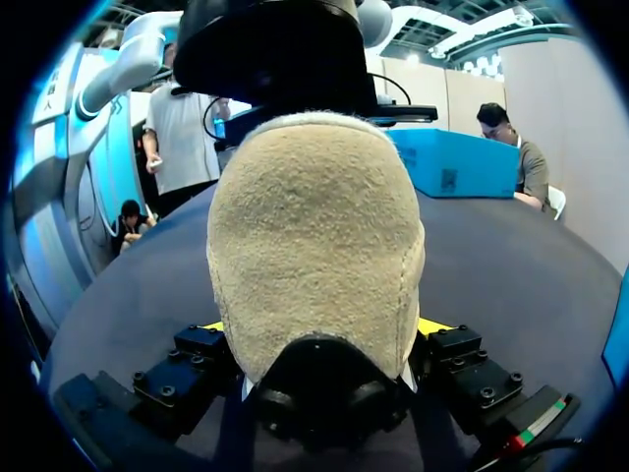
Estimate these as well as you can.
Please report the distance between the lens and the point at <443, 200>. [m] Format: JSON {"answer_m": 0.362}
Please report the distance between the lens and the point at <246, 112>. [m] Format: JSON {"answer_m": 0.097}
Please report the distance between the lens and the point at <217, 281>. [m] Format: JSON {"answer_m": 0.062}
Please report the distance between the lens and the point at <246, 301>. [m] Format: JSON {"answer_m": 0.059}
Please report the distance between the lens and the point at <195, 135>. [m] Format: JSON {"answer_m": 0.848}
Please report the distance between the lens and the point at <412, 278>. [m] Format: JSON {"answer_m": 0.062}
